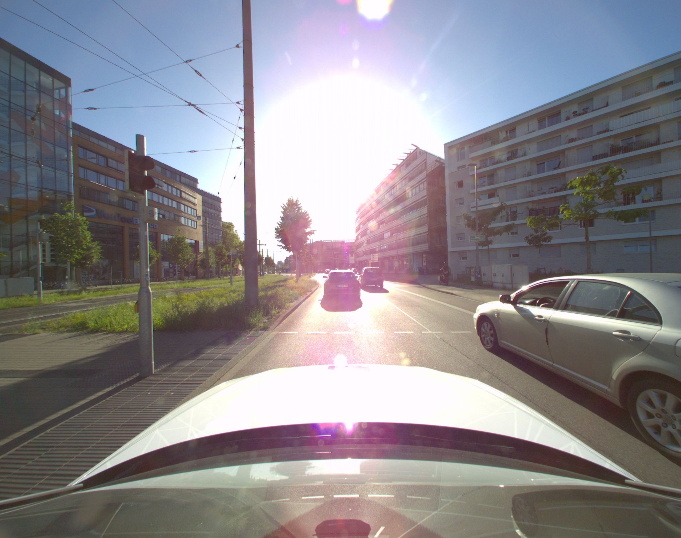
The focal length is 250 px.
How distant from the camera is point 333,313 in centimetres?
888

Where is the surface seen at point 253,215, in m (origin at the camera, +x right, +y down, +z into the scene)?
(-3.17, -1.77, 8.83)

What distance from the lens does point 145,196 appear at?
366 centimetres

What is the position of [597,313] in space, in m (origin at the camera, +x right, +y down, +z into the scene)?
(2.73, 0.49, 2.76)

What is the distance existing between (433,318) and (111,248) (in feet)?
189

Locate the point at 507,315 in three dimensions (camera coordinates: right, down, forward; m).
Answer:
(2.62, 0.77, 4.12)

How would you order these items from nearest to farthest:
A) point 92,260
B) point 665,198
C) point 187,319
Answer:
point 187,319 < point 665,198 < point 92,260

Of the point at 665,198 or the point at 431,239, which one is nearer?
the point at 665,198

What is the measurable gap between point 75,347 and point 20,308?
13.3 meters

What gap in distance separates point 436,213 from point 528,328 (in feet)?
153

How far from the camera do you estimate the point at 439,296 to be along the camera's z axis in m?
13.9

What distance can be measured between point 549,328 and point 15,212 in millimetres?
52720

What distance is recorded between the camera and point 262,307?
8663 millimetres

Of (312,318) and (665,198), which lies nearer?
(312,318)

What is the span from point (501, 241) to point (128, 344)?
41.2m

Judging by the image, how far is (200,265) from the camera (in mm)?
59381

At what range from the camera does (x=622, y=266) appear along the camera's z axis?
92.2ft

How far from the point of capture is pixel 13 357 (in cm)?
468

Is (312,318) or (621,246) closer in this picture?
(312,318)

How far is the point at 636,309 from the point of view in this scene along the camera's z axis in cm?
243

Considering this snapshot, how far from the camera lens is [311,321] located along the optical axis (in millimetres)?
7661

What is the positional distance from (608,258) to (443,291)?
27.0 meters

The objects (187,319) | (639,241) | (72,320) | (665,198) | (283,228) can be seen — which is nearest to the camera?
(187,319)
